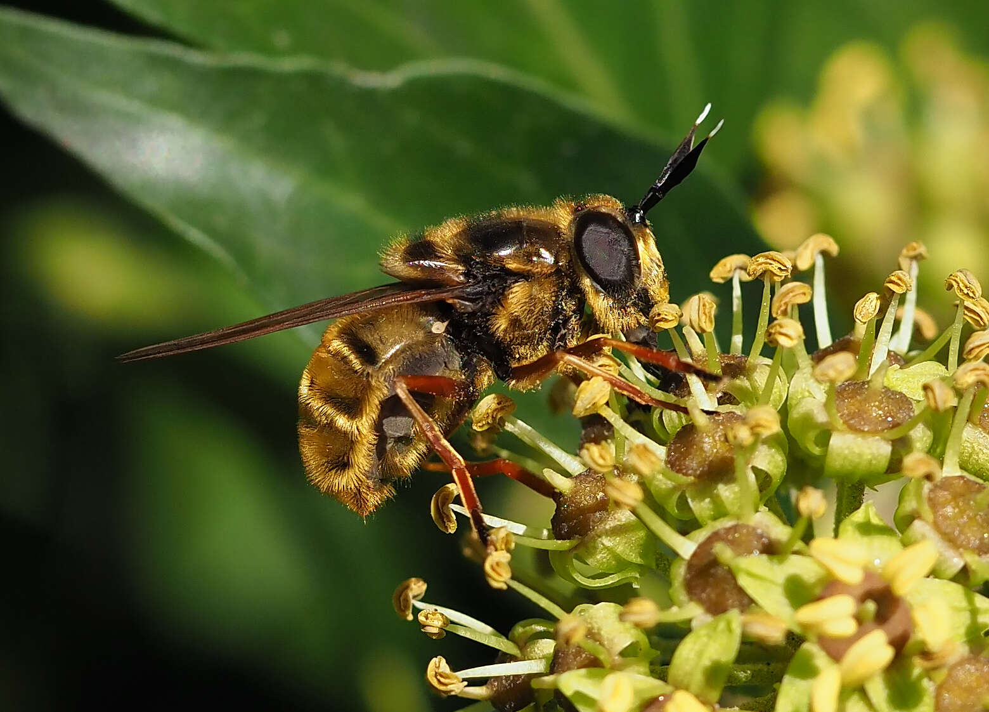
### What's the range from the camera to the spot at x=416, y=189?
I'd estimate 68 millimetres.

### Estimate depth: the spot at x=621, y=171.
Looks like 67 millimetres.

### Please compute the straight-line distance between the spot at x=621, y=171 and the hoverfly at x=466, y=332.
Looks like 8 millimetres.

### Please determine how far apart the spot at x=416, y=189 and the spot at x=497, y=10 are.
I get 9 millimetres.

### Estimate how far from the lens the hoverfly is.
Approximately 63 millimetres.

